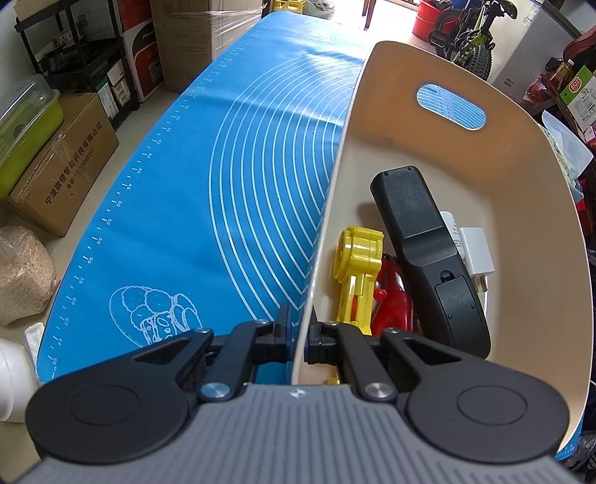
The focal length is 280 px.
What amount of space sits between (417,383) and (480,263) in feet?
0.673

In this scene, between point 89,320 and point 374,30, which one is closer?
point 89,320

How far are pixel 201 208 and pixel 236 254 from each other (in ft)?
0.173

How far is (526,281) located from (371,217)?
6.43 inches

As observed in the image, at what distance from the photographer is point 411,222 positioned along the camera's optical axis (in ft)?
0.652

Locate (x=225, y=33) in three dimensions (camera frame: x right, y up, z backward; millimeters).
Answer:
(-254, 718, -721)

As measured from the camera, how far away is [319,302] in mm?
202

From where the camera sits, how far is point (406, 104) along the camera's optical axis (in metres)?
0.241

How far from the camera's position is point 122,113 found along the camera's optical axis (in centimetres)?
80.8

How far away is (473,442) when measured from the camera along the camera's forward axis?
0.121 feet

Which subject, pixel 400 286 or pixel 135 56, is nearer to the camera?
pixel 400 286

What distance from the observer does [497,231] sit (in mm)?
249

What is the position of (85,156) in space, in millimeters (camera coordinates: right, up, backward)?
(-657, 269, -633)

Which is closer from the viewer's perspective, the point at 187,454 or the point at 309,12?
the point at 187,454

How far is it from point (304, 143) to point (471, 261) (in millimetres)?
199

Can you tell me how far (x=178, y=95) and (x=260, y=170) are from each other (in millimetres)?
981

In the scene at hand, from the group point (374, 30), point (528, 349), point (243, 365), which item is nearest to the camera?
point (243, 365)

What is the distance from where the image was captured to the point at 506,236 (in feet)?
0.762

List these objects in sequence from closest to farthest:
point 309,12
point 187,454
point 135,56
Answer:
point 187,454 → point 135,56 → point 309,12

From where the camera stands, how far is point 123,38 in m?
0.590

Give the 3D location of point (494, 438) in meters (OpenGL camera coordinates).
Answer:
(0.040, -0.040, -0.036)

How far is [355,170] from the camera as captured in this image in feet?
0.865

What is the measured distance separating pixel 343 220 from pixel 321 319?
0.089 meters
